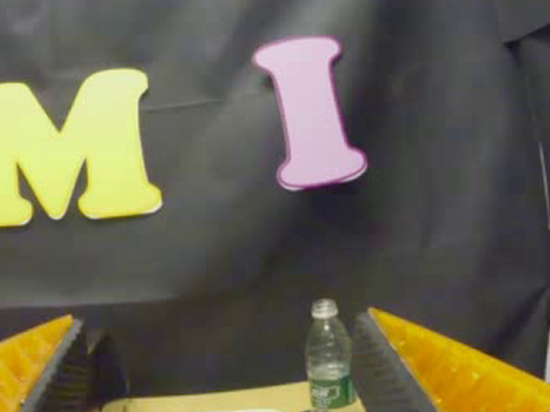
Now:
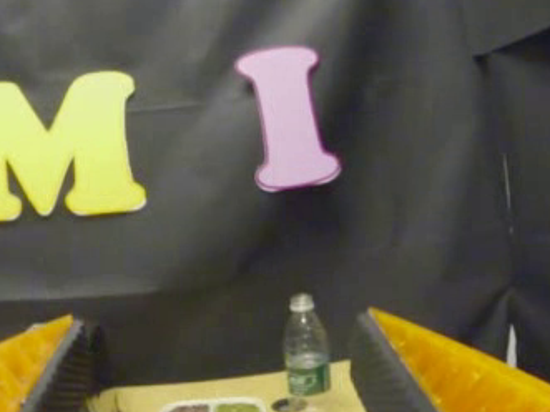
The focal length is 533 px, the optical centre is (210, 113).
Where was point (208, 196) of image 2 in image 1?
[227, 197]
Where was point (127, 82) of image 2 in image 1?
[140, 79]
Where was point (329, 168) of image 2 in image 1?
[355, 164]
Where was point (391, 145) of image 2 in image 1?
[420, 139]
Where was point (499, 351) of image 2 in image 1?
[535, 355]
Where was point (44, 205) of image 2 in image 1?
[55, 208]
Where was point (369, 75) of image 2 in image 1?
[395, 66]
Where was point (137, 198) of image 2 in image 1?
[152, 200]
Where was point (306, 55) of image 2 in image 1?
[327, 46]
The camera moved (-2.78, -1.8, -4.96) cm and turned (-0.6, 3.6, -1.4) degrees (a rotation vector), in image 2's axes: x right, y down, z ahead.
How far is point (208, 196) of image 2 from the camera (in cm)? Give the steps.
Match in image 1: (227, 197)
Lens distortion: too large to triangulate
Estimated depth: about 98.3 cm
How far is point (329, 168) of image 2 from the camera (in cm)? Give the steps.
Match in image 1: (355, 164)
Lens distortion: too large to triangulate
Estimated depth: about 100.1 cm
